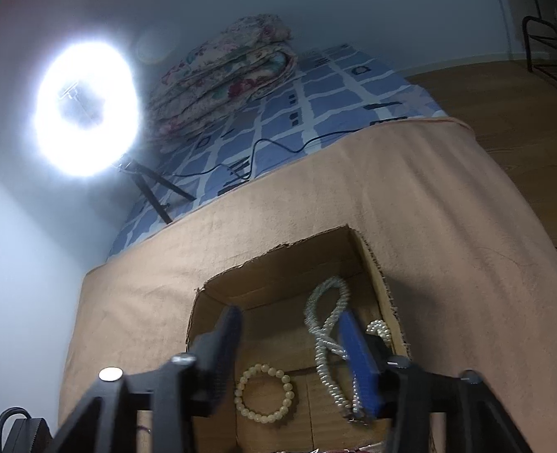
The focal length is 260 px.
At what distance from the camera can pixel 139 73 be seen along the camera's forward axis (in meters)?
1.044

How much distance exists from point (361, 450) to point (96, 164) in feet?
2.032

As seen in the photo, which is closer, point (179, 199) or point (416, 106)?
point (416, 106)

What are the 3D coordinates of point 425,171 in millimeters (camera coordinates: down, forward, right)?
(-70, 270, 178)

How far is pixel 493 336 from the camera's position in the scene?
13.3cm

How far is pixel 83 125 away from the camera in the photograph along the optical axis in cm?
39.0

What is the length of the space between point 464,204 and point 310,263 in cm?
17.9

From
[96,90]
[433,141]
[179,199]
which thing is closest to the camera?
[433,141]

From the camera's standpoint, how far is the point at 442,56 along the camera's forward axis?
3.366 ft

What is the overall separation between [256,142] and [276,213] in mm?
322

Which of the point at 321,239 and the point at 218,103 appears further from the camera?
the point at 218,103

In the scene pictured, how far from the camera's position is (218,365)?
2.87 inches

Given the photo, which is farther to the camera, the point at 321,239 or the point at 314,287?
the point at 314,287

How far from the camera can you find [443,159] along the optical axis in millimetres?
269

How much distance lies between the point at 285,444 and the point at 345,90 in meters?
0.710

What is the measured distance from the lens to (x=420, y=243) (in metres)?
0.220

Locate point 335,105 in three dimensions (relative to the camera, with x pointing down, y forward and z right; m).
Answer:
(-0.284, 0.536, 0.130)

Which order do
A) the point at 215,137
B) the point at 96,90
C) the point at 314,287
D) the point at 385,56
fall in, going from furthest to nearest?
the point at 385,56
the point at 215,137
the point at 96,90
the point at 314,287

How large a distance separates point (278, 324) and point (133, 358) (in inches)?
10.78

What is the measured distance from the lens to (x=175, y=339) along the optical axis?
303 millimetres

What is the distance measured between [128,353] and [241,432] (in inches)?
10.69

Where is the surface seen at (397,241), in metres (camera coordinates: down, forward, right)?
(0.014, 0.235, 0.119)

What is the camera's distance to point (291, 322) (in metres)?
0.232
